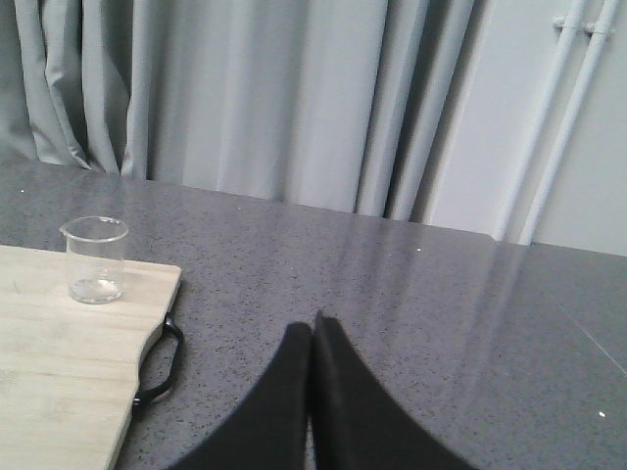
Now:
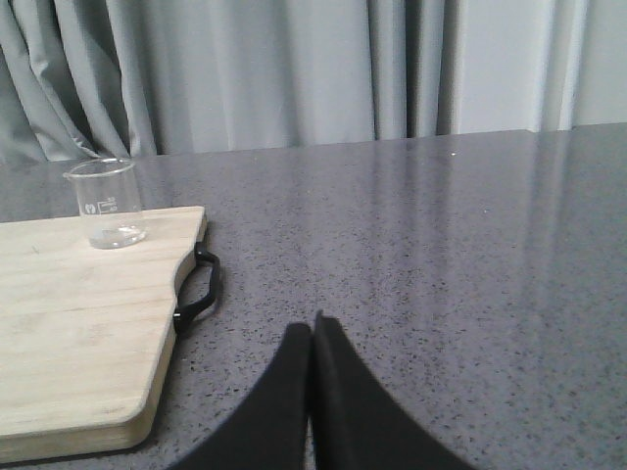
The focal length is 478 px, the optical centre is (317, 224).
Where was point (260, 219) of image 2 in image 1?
[229, 289]
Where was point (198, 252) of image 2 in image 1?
[166, 322]
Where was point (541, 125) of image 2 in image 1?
[504, 235]
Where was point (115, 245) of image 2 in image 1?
[91, 301]
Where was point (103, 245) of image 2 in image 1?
[80, 298]
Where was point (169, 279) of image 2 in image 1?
[136, 356]
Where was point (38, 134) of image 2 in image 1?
[36, 133]
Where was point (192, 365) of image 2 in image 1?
[140, 454]
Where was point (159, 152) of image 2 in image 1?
[149, 177]
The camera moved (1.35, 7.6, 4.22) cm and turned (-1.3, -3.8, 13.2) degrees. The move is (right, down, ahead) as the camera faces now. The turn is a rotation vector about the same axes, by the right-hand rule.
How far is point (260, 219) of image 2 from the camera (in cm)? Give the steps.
Match in image 1: (229, 289)
Lens distortion: small
Without the rotation = (229, 289) rotated by (1.3, 3.8, -13.2) degrees = (277, 292)
Disparity in y = 292 - 219 = 73 px
Pixels from centre = 292 - 224 = 68 px
Depth = (focal length * move down - pixels from centre * move ahead) / disparity = (478 * 7.6 - 68 * 4.22) / 73 = (3632.8 - 286.96) / 73 = 3345.84 / 73 = 45.8 cm
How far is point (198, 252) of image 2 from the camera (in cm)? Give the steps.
Match in image 1: (166, 322)
Lens distortion: small
Without the rotation = (166, 322) rotated by (1.3, 3.8, -13.2) degrees = (225, 337)
Disparity in y = 337 - 252 = 85 px
Pixels from centre = 337 - 224 = 113 px
Depth = (focal length * move down - pixels from centre * move ahead) / disparity = (478 * 7.6 - 113 * 4.22) / 85 = (3632.8 - 476.86) / 85 = 3155.94 / 85 = 37.1 cm
